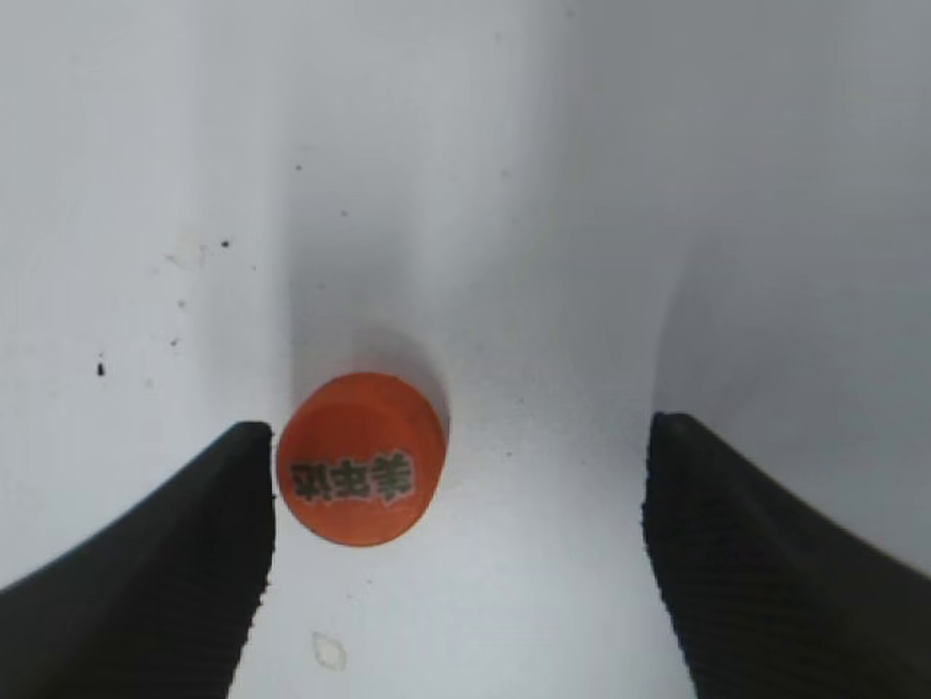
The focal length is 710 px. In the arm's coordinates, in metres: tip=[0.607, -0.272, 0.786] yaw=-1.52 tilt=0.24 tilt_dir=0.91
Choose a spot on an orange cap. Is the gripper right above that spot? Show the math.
Orange cap: at (364, 447)
Going straight down, the gripper lands at: (471, 446)
Gap right in the image ≈ -0.017 m
Gap up in the image ≈ 0.004 m
Image right, in the arm's axes = (cos(yaw), sin(yaw)) = (cos(-1.52), sin(-1.52)) = (0.051, -0.999)
Image up, in the arm's axes = (-sin(yaw), cos(yaw)) = (0.999, 0.051)
Move = gap right · image right + gap up · image up = -0.017 · (0.051, -0.999) + 0.004 · (0.999, 0.051) = (0.003, 0.017) m
Goal = tip + move = (0.607, -0.272) + (0.003, 0.017) = (0.610, -0.255) m
Length of the move = √(0.003² + 0.017²) = 0.017 m
Lined up (within 0.02 m)? 0.017 < 0.02, so yes
